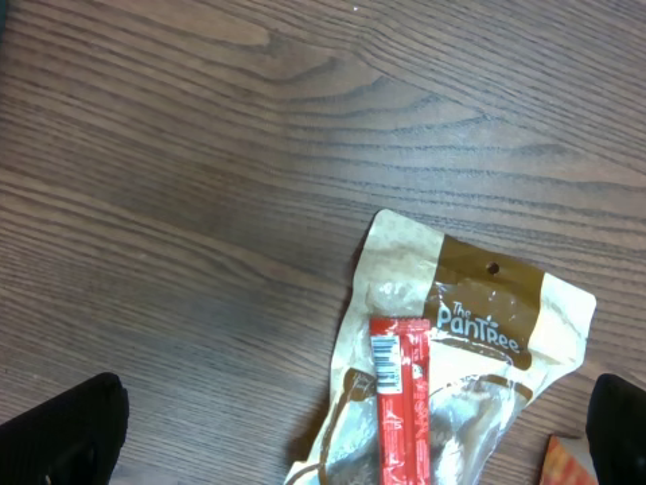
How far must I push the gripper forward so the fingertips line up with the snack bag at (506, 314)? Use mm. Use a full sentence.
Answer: The axial distance from the jaws to the snack bag at (506, 314) is 142 mm.
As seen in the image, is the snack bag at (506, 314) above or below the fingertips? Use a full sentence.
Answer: The snack bag at (506, 314) appears above the fingertips in the image.
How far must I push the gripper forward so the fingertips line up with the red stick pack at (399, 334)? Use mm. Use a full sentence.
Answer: The axial distance from the jaws to the red stick pack at (399, 334) is 126 mm.
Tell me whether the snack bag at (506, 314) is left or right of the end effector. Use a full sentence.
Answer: To reach the snack bag at (506, 314), the hand has to go right.
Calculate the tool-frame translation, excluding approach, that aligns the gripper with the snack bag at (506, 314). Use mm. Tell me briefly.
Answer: You'd move 92 mm to the right and 78 mm down.
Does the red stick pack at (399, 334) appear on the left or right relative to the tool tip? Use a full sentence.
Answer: In the photo, the red stick pack at (399, 334) is found to the right of the gripper.
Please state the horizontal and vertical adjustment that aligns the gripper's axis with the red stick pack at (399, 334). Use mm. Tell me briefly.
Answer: You'd move 27 mm to the right and 80 mm down.
